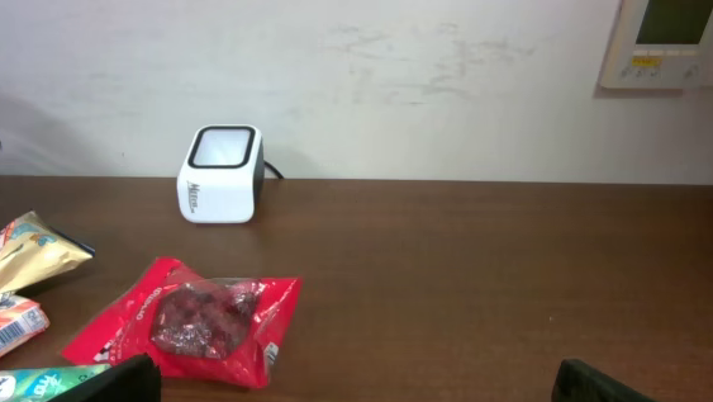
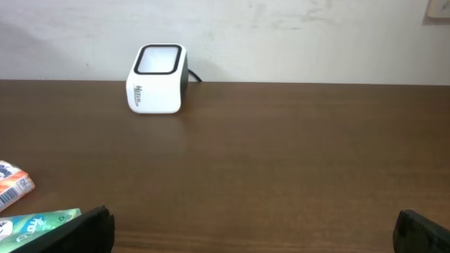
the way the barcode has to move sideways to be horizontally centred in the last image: right.
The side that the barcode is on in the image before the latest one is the left.
